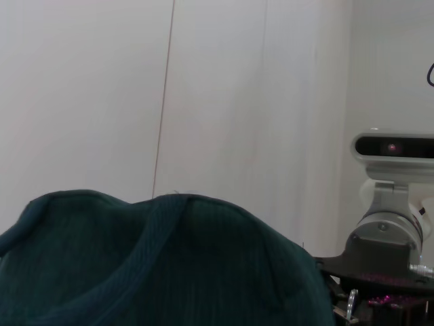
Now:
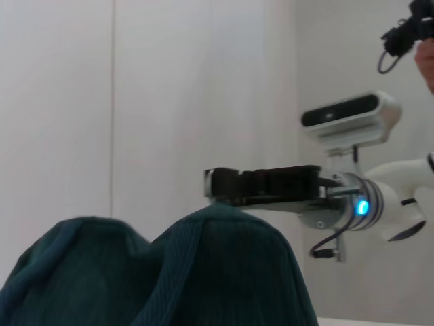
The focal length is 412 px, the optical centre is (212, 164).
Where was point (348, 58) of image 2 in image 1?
[404, 79]
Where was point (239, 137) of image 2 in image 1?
[283, 147]
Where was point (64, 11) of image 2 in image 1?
[132, 11]
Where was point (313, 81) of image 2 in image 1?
[365, 98]
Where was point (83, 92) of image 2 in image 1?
[140, 87]
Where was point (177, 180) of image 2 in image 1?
[217, 181]
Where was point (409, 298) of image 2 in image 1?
out of view
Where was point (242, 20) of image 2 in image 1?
[298, 31]
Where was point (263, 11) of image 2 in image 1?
[321, 24]
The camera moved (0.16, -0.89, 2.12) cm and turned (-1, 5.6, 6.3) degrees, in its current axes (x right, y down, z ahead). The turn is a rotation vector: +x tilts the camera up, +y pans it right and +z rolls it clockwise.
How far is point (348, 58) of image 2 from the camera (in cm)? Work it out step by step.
Match in image 1: (404, 79)
Lens distortion: small
Without the rotation = (404, 79) rotated by (1, -5.6, -6.3) degrees = (347, 57)
Shift in x = 347 - 348 = -1 px, too small to triangulate
Estimated depth ≈ 159.1 cm
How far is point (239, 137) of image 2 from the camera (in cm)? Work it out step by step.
Match in image 1: (283, 147)
Lens distortion: small
Without the rotation = (283, 147) rotated by (1, -5.6, -6.3) degrees = (240, 135)
Shift in y = 135 - 137 = -2 px, too small to triangulate
Estimated depth ≈ 113.4 cm
